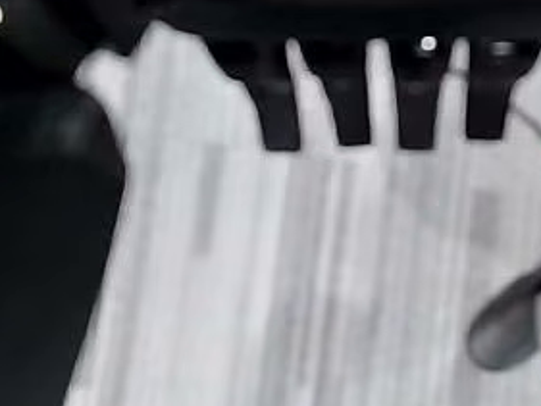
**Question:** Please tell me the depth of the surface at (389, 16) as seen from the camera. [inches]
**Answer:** approximately 2.7in

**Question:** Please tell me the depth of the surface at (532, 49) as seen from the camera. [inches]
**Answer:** approximately 3.4in

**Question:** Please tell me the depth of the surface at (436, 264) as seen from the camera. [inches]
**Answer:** approximately 24.0in

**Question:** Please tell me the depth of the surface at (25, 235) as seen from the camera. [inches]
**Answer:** approximately 2.9in

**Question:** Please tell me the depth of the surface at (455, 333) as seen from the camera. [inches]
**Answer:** approximately 23.8in

